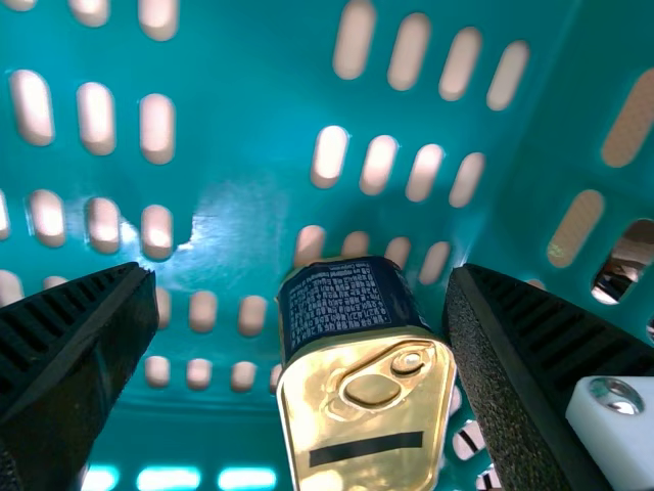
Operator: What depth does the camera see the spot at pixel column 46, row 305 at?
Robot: Measured from the camera, the spot at pixel column 46, row 305 is 9.1 centimeters away.
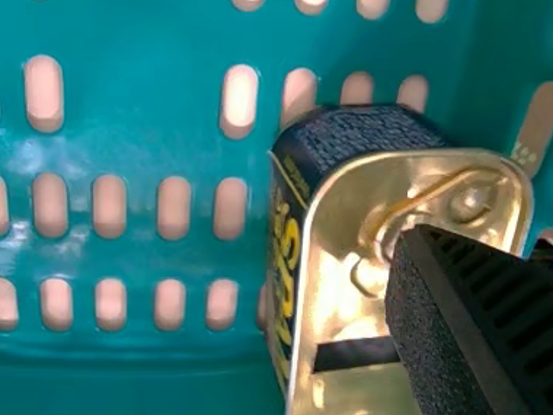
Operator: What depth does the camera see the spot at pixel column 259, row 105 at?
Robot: Measured from the camera, the spot at pixel column 259, row 105 is 16.9 centimeters away.
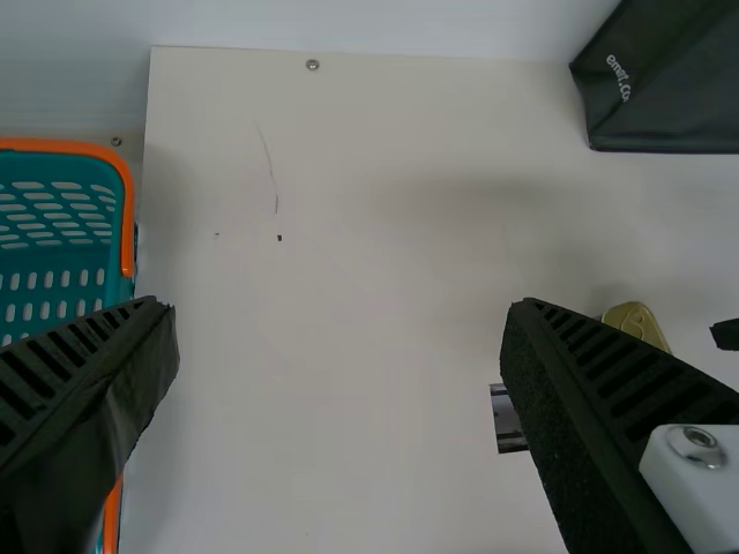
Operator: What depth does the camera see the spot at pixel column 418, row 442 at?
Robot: Measured from the camera, the spot at pixel column 418, row 442 is 39.2 centimeters away.
